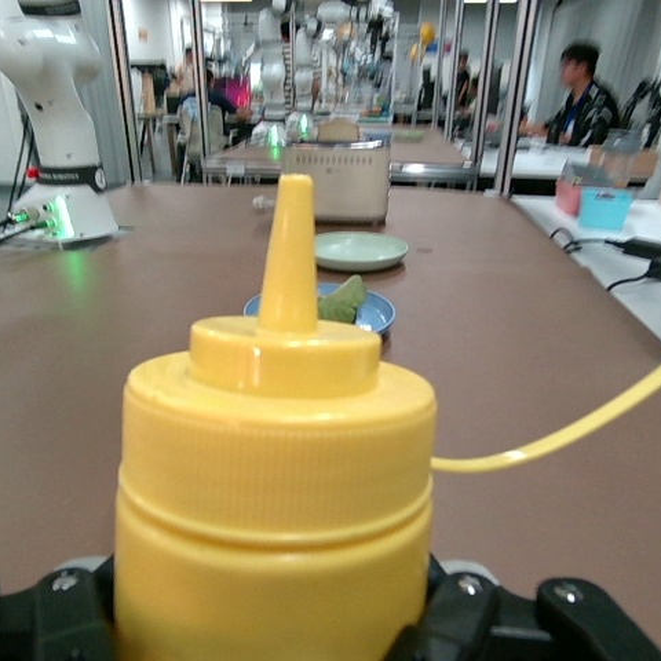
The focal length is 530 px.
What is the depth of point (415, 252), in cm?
102.5
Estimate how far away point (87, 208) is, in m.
1.065
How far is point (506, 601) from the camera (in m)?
0.105
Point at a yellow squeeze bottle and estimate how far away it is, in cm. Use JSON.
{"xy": [273, 501], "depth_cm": 7.3}
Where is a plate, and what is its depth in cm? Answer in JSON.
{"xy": [340, 247], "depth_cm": 101.5}
